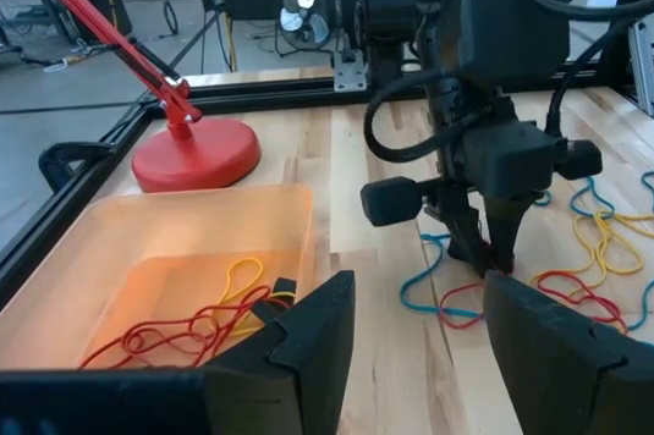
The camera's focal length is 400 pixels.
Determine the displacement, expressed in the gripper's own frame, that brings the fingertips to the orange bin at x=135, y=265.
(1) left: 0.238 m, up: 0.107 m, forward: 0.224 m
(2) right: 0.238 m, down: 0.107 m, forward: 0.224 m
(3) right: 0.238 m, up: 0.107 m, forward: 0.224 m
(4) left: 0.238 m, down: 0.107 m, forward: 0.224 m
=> (4)
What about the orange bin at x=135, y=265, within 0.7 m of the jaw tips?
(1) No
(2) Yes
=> (2)
